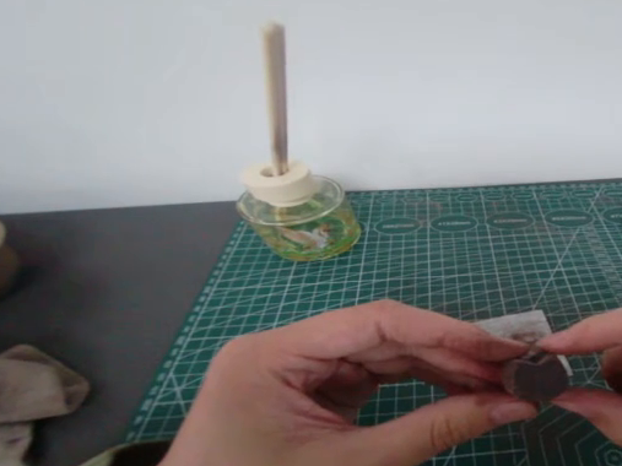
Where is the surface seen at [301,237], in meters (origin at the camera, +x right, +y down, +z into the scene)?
(-0.005, 0.004, 0.293)

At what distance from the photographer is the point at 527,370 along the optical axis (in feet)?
0.331

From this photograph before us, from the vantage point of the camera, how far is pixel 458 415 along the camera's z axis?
0.355ft

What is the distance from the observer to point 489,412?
0.106 m

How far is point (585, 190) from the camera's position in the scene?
0.301 m

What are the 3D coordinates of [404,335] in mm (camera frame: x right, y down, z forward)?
(27, 44, 122)

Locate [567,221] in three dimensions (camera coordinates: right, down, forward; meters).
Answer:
(0.201, -0.019, 0.275)

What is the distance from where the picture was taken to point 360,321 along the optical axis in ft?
0.417

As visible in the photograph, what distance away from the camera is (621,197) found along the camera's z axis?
0.279 metres

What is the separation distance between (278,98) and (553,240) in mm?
214

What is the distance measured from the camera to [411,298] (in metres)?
0.260

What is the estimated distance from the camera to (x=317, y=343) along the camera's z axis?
130 millimetres

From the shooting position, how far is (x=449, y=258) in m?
0.279
